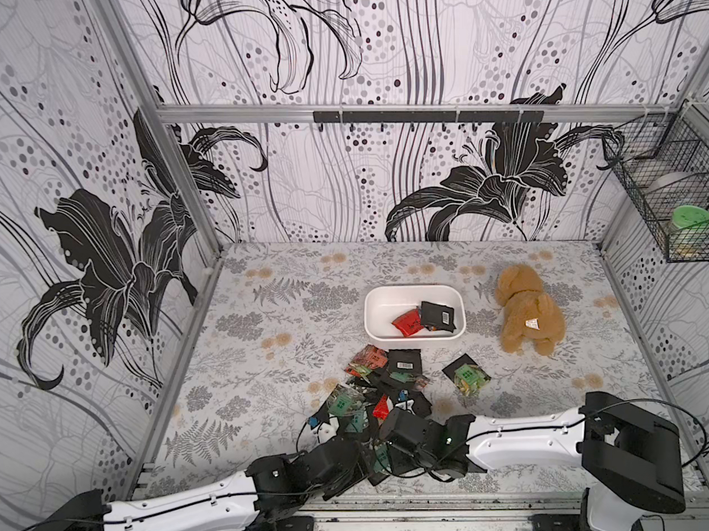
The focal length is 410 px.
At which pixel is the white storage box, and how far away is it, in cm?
(382, 304), 107.3 cm
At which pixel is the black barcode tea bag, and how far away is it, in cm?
(404, 365), 95.1 cm
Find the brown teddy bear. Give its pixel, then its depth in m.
(528, 313), 0.919 m
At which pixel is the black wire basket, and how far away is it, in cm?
(700, 200), 91.3 cm
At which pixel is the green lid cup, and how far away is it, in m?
(689, 228), 0.729 m
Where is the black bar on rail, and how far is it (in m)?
(508, 117), 0.932 m
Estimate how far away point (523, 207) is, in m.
1.180
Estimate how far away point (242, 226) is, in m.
1.217
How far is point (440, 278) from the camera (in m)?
1.159
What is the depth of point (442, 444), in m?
0.626
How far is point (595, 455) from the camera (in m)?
0.445
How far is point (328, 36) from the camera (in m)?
0.831
